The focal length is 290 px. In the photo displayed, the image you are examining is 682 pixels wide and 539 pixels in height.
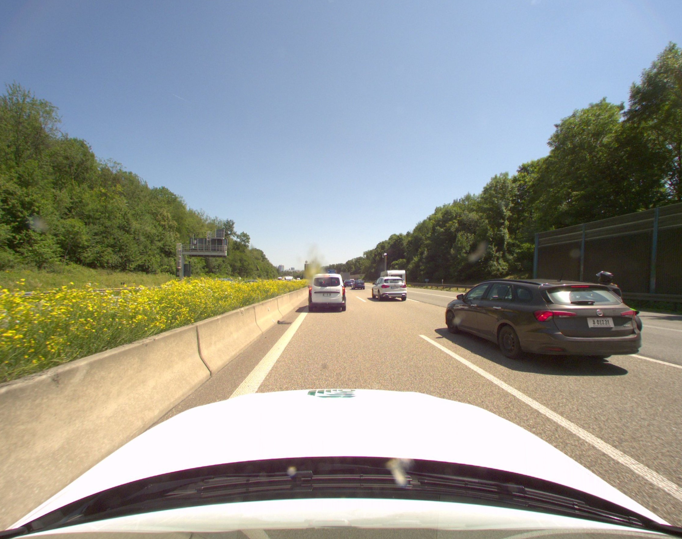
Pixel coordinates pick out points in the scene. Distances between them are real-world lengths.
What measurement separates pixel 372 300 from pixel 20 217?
4018 cm

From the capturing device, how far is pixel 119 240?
42451 mm

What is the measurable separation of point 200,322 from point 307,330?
437cm

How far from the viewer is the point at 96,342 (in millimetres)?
2779

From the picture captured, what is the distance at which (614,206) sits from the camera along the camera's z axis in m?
25.9

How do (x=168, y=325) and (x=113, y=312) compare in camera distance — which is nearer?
(x=113, y=312)

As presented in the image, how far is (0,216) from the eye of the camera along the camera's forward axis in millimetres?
29763

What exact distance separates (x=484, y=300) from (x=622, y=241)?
51.0ft

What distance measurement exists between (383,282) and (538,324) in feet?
49.1

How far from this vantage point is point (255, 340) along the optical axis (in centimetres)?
709

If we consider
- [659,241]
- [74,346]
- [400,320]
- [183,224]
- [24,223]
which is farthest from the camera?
[183,224]

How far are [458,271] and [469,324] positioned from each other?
45.4 m

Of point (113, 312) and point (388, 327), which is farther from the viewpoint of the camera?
point (388, 327)

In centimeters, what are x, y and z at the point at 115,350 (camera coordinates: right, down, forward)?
(-222, 79, 276)

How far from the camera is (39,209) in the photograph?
32599 mm

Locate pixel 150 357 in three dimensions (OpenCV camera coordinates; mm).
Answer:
(-2185, 999, 3244)

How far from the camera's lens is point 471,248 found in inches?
1991

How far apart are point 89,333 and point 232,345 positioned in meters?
3.18

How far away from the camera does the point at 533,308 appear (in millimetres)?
5077

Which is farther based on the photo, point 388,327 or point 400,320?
point 400,320

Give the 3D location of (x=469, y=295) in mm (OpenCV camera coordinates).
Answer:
(3072, 623, 7237)

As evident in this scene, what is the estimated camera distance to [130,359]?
9.56ft

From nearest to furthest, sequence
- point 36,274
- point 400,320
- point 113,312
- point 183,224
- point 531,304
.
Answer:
point 113,312, point 531,304, point 400,320, point 36,274, point 183,224
